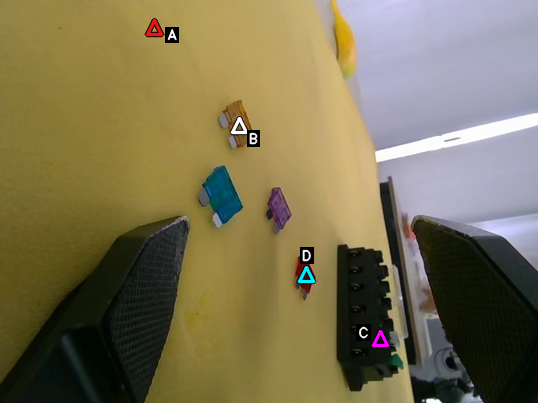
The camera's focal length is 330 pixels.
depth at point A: 11 centimeters.
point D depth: 19 centimeters.
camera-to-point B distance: 14 centimeters.
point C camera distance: 22 centimeters.
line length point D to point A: 14 centimeters.
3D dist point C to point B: 17 centimeters.
